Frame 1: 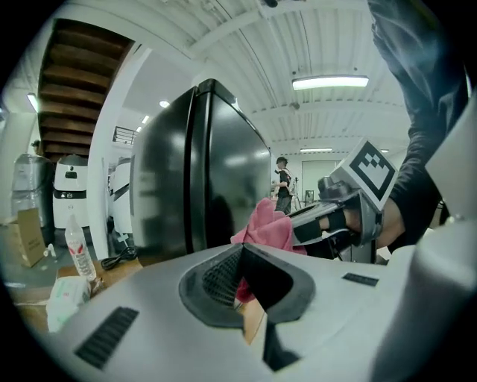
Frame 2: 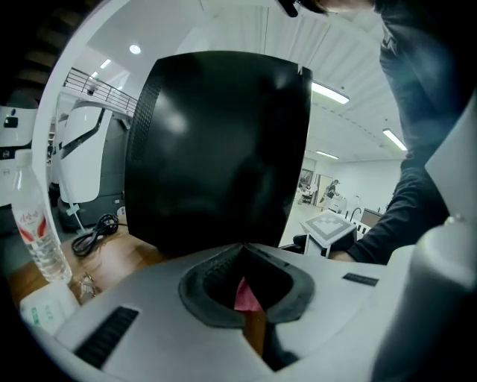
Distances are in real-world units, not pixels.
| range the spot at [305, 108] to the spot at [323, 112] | 3176 mm |
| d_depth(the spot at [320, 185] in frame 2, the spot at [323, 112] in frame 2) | 3458 mm |
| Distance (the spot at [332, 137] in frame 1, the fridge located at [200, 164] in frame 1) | 4829 mm |
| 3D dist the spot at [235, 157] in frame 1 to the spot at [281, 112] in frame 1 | 2771 mm |
